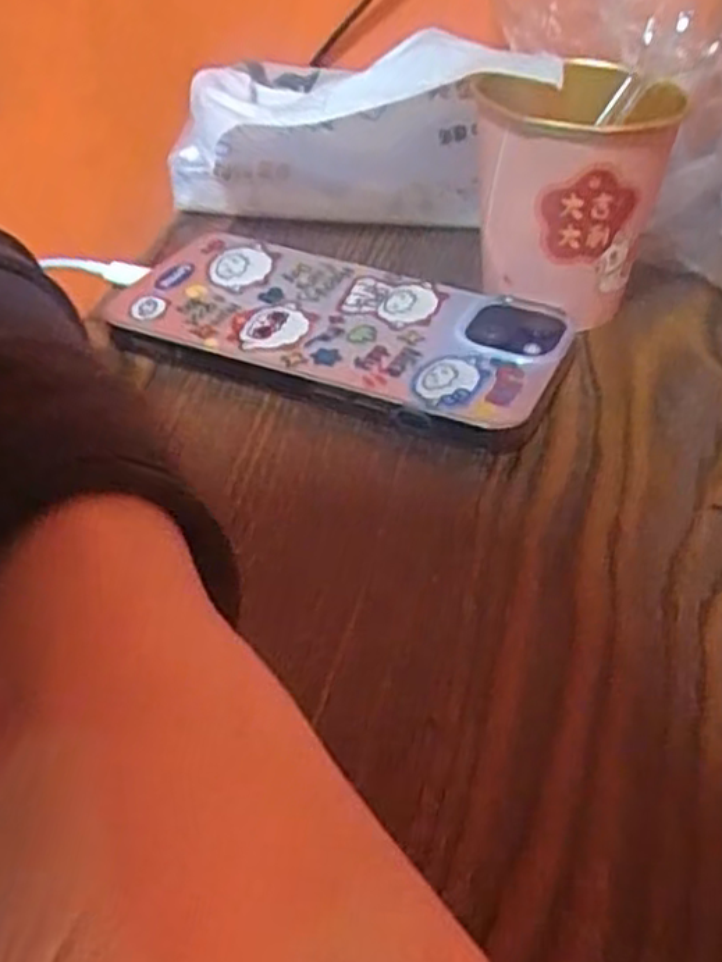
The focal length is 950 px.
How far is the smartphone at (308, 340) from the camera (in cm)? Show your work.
Edges: (117, 292), (547, 400)
Physical size across the line of sight ~ 14.7 cm
Apparent size = sqrt((547 - 117)**2 + (400 - 292)**2) = 443 px
Depth = focal length * physical size / apparent size = 950 * 14.7 / 443 = 31.5 cm
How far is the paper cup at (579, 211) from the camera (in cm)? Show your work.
Edges: (579, 59), (579, 332)
Physical size across the line of sight ~ 9.3 cm
Apparent size = 332 - 59 = 273 px
Depth = focal length * physical size / apparent size = 950 * 9.3 / 273 = 32.4 cm
